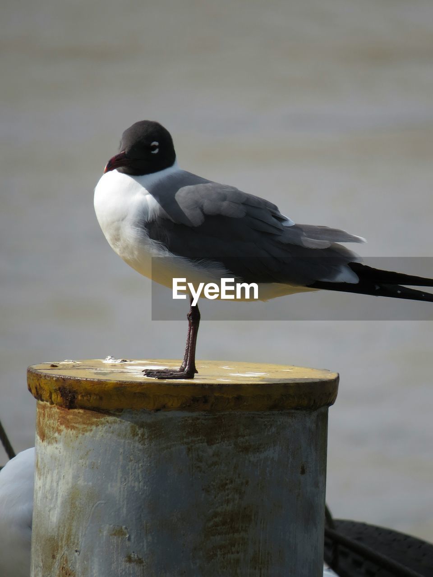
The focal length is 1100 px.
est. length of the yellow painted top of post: 0.25 meters.
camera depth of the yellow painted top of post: 0.86 meters.
